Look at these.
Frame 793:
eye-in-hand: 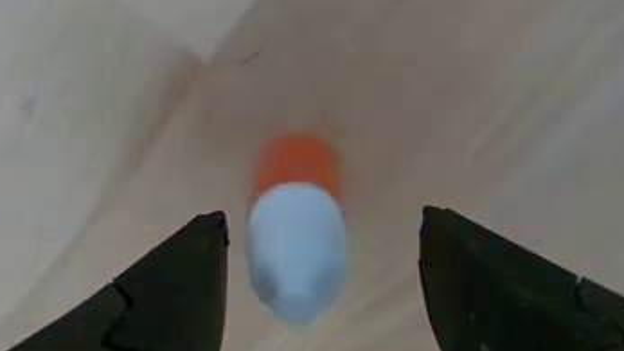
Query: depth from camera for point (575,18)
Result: 12.4 centimeters
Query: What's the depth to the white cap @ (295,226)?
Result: 10.7 centimeters
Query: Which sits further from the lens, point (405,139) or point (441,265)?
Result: Point (405,139)
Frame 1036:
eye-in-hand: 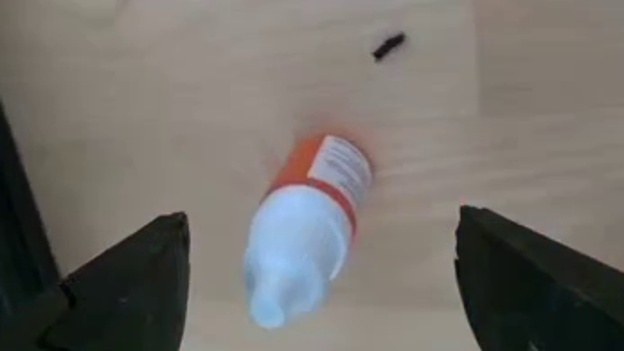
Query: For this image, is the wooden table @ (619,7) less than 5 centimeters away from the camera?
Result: Nope
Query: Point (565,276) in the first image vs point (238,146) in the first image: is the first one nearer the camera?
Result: Yep
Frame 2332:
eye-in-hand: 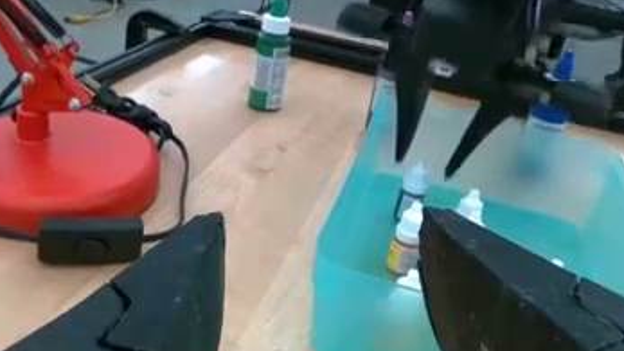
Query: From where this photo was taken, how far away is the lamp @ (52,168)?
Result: 38.6 centimeters
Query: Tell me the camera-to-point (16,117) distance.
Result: 40.1 centimeters
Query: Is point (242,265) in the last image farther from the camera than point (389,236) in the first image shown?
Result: Yep
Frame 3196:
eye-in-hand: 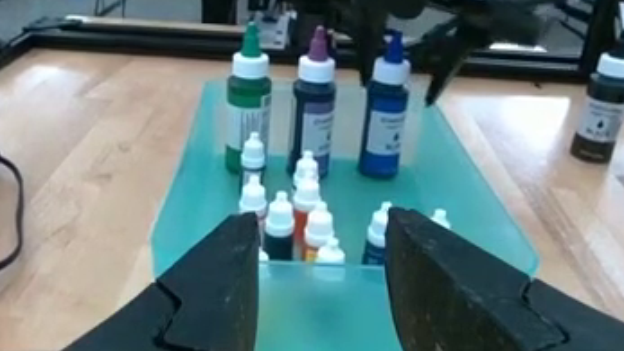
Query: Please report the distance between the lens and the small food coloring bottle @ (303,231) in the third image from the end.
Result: 11.2 centimeters
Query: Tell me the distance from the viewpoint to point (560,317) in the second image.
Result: 7.9 centimeters
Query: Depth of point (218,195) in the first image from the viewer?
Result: 13.8 centimeters
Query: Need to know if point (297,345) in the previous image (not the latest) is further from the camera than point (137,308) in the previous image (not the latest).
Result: Yep
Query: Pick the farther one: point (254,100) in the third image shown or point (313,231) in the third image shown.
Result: Point (254,100) in the third image shown
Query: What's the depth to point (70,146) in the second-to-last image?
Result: 41.3 centimeters
